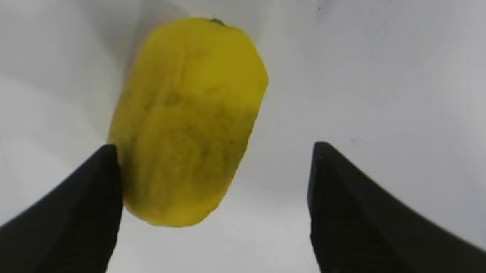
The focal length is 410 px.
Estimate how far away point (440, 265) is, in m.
0.065
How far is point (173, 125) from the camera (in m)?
0.116
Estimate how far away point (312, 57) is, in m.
0.162
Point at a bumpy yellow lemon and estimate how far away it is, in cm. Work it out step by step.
Location: (186, 111)
Edges: (144, 219), (222, 25)
Size in the image = √((222 - 144)² + (219 - 25)²) = 209 px
True size ≈ 6.4 cm
Depth = focal length · true size / size in the image = 410 · 6.4 / 209 = 12.6 cm
